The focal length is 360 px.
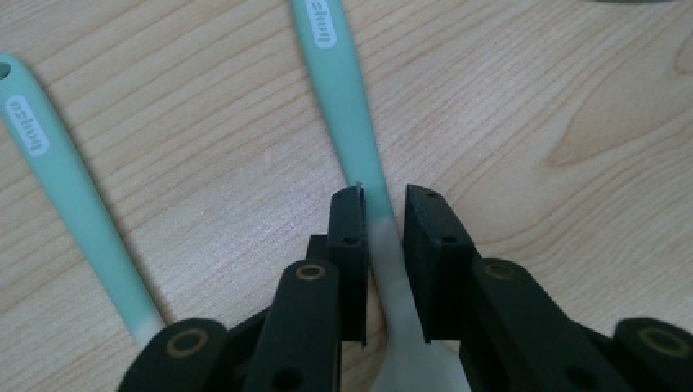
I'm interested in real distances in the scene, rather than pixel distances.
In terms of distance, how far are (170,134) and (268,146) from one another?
0.035 meters

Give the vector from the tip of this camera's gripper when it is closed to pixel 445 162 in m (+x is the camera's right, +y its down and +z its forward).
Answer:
(0.023, -0.013, 0.006)

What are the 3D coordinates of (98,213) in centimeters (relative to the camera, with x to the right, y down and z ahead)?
(-7.9, 0.5, 11.1)

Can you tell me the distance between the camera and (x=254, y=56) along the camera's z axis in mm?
127

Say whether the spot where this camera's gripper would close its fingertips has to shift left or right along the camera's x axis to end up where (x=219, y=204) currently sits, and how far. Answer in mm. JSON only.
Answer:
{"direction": "left", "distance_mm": 52}

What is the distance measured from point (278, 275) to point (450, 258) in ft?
0.195

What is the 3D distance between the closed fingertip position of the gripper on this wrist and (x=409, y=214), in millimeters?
22

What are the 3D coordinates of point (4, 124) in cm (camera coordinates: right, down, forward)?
(-12.1, -2.5, 12.4)

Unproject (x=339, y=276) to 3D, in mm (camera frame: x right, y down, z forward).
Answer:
(-2, 16, 70)

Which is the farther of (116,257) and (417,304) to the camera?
(116,257)

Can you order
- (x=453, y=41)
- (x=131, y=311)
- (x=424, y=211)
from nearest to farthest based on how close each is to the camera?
(x=424, y=211)
(x=131, y=311)
(x=453, y=41)

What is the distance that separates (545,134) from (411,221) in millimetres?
64

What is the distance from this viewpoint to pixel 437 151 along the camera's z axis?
118 millimetres

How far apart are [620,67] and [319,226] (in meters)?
0.117

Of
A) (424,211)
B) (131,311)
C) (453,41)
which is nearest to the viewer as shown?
(424,211)

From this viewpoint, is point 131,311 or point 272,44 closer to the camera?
point 131,311

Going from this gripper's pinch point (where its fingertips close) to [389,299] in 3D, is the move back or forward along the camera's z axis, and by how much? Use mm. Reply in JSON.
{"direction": "back", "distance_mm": 21}

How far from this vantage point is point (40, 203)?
0.390ft

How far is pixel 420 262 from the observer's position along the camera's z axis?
82mm

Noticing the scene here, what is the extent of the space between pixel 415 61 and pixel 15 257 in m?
0.150

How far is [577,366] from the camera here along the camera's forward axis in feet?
0.157

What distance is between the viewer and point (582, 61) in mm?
123

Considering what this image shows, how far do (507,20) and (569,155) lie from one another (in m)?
0.053

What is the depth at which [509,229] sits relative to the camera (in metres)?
0.112

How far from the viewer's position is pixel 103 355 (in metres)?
0.109

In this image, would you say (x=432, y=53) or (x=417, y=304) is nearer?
(x=417, y=304)

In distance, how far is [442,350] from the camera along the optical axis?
0.088 m
